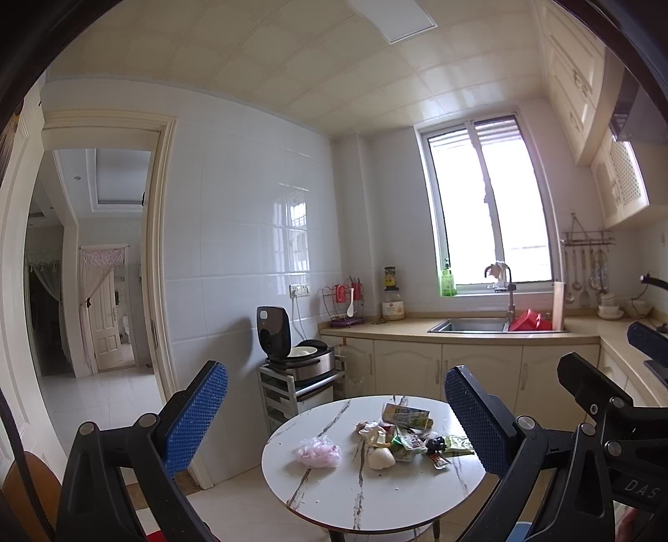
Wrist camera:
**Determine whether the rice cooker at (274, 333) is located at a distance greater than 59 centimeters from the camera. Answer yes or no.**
Yes.

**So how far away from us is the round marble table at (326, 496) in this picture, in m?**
0.388 meters.

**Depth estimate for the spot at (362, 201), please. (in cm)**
204.4 centimeters.

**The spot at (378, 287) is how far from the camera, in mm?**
2031 millimeters.

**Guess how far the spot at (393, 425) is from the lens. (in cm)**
62.6 centimeters.

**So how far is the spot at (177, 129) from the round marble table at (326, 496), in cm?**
180.3 centimeters.

